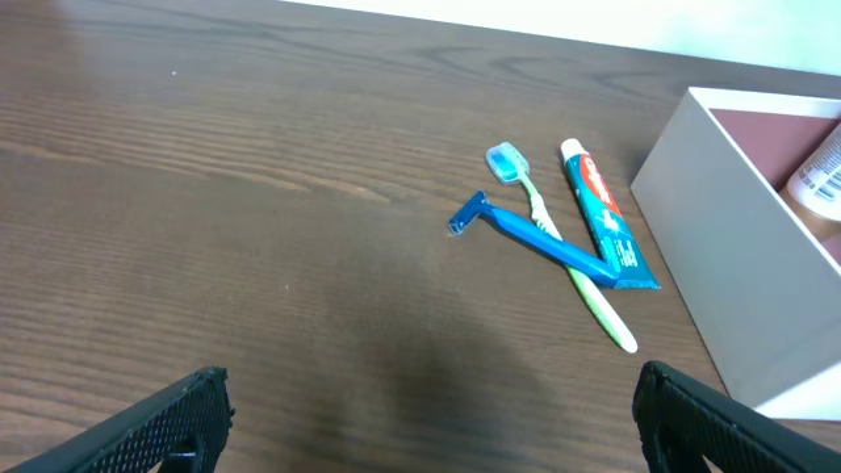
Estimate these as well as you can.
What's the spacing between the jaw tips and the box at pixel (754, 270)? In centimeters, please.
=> approximately 21.5 centimetres
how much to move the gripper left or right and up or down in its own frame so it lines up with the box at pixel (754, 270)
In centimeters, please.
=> right 17.3 centimetres and down 4.0 centimetres
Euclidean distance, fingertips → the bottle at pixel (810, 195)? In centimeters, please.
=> approximately 36.0 centimetres
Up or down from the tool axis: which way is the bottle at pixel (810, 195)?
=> down
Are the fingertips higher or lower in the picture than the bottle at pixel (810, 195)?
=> lower
